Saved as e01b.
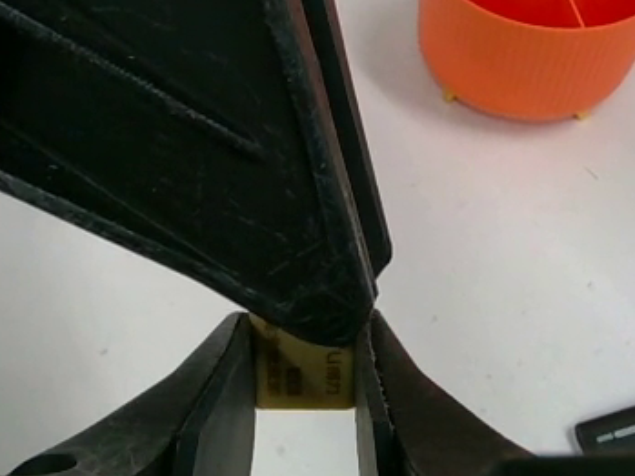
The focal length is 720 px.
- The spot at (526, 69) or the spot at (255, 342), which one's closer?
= spot at (255, 342)
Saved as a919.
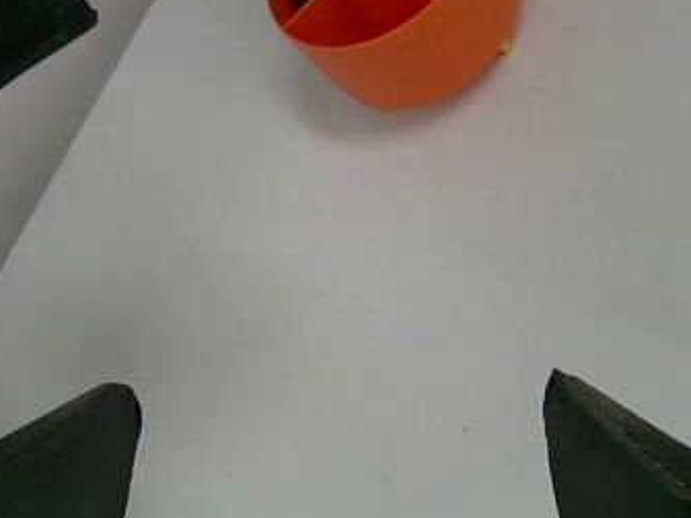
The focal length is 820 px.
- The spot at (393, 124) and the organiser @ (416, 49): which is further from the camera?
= spot at (393, 124)
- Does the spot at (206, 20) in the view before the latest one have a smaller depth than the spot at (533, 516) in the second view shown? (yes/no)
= Yes
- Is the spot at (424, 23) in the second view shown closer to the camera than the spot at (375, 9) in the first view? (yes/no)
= Yes
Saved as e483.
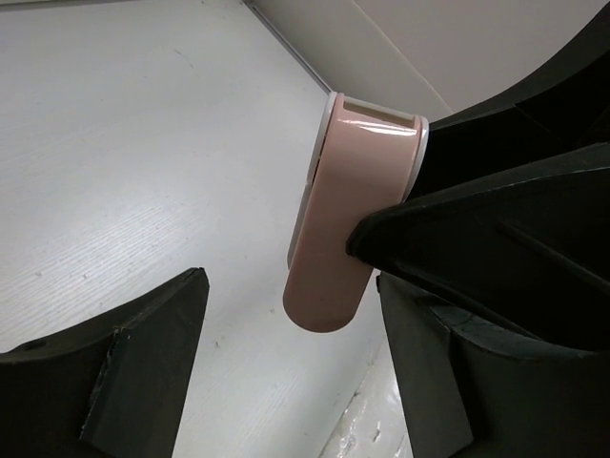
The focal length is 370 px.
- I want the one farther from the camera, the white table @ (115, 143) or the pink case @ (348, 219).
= white table
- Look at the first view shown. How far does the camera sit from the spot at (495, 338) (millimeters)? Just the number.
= 391
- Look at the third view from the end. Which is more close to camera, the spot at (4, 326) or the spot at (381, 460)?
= spot at (381, 460)
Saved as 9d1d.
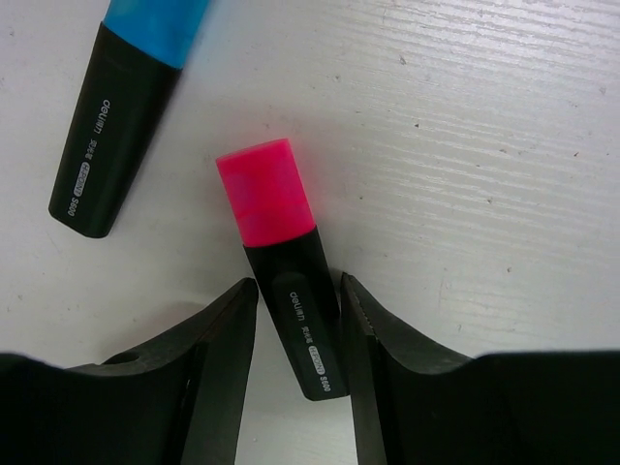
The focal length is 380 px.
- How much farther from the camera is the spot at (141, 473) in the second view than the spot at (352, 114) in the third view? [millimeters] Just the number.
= 477
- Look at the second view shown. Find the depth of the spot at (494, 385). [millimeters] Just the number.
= 457
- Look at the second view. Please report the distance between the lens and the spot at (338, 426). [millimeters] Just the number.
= 498
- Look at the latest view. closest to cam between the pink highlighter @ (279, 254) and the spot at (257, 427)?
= pink highlighter @ (279, 254)
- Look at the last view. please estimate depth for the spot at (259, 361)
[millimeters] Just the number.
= 167
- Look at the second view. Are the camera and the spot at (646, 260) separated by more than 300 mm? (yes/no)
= Yes
